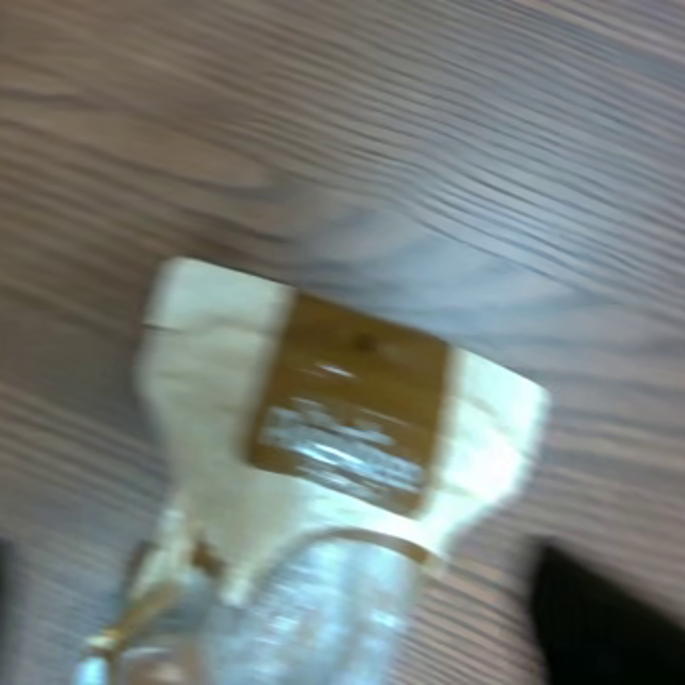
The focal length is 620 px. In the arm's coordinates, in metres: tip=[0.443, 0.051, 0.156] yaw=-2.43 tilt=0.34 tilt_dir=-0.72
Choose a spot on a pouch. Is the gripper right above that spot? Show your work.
Pouch: pixel (341, 410)
Spot straight below the gripper: (271, 403)
Error right in the picture ≈ 0.024 m
Error up in the picture ≈ -0.002 m
Picture right, in the arm's axes = (cos(yaw), sin(yaw)) = (cos(-2.43), sin(-2.43)) = (-0.757, -0.653)
Picture up, in the arm's axes = (-sin(yaw), cos(yaw)) = (0.653, -0.757)
Move = error right × picture right + error up × picture up = 0.024 × (-0.757, -0.653) + (-0.002) × (0.653, -0.757) = (-0.019, -0.014) m
Target = tip + move = (0.443, 0.051) + (-0.019, -0.014) = (0.424, 0.037) m
Length of the move = √((-0.019)² + (-0.014)²) = 0.024 m
Lined up (within 0.02 m)? 0.024 ≥ 0.02, so no
